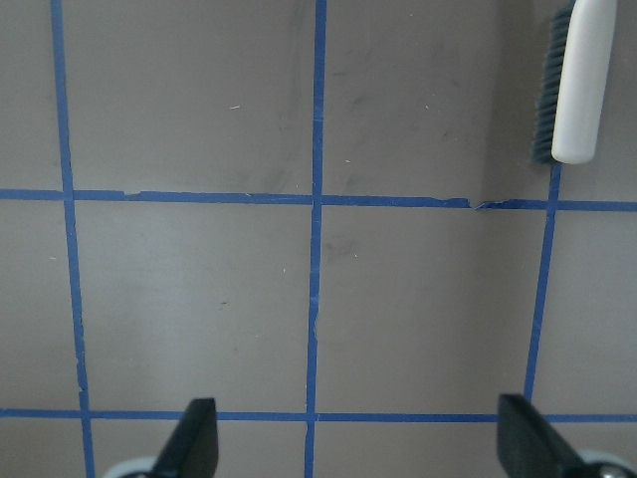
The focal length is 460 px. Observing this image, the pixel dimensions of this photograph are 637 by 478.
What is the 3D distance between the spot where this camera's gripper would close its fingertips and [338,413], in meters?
0.371

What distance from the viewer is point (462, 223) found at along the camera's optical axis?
0.467m

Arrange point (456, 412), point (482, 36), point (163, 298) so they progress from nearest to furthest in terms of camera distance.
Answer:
point (482, 36), point (163, 298), point (456, 412)

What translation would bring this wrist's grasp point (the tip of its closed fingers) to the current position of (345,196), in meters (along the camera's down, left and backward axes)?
(-0.102, -0.014, -0.299)

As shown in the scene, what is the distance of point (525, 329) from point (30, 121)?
0.539 metres

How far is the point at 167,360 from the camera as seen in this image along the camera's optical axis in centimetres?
49.1

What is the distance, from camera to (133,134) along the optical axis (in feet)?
1.457

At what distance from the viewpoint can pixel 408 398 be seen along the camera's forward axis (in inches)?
19.89

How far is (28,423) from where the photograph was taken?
0.503 meters

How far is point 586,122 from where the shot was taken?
15.46 inches

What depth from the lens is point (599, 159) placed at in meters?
0.457

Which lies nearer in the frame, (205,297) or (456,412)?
(205,297)

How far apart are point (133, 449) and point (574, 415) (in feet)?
1.615

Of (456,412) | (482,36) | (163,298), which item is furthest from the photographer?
(456,412)

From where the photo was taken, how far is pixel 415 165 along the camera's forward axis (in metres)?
0.455

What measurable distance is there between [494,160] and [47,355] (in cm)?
50.3

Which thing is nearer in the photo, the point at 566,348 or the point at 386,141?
the point at 386,141

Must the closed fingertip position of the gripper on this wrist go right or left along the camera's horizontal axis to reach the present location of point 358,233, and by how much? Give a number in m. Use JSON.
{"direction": "right", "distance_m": 0.027}

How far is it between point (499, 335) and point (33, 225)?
492 mm

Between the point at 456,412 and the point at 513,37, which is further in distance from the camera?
the point at 456,412

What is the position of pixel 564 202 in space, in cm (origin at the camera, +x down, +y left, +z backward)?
(-3.8, -24.7, -46.5)

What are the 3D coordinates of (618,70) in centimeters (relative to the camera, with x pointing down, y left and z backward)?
(-16.3, -28.6, -44.0)

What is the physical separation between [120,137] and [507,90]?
374 millimetres

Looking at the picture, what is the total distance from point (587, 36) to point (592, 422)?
1.332ft

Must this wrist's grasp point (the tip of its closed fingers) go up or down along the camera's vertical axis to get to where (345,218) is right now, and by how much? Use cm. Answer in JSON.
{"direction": "up", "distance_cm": 8.0}

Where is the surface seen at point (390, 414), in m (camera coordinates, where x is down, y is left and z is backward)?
(0.192, -0.078, -0.509)

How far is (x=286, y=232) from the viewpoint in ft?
1.528
